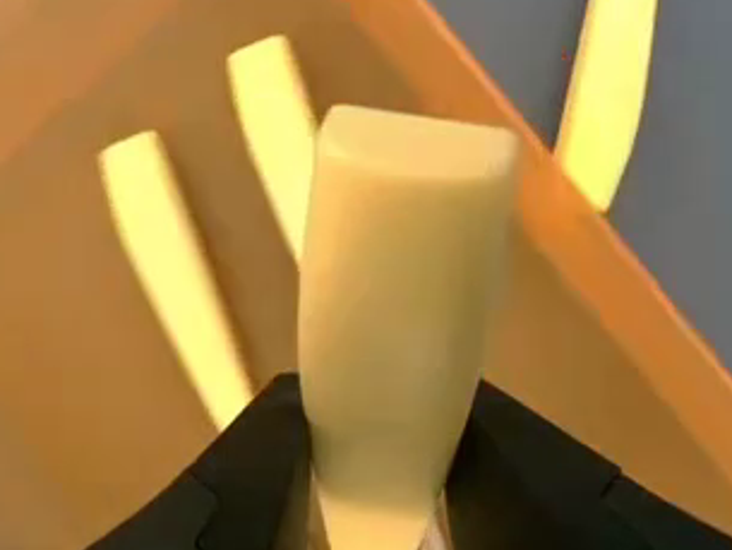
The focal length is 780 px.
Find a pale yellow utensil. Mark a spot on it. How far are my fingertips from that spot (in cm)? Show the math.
Where the fingertips would meet: pixel (371, 405), depth ~ 11.0 cm
Pale yellow utensil: pixel (382, 320), depth ~ 8.2 cm
Forward = object depth - fingertip depth = 8.2 - 11.0 = -2.8 cm
Right of the fingertips ~ -0.1 cm
Down from the fingertips ~ -1.4 cm
Total distance = sqrt(forward**2 + right**2 + down**2) = sqrt((-2.8)**2 + (-0.1)**2 + (-1.4)**2) = 3.1 cm
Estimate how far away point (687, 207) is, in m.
0.214
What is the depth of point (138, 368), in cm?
23.0
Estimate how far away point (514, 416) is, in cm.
9.1
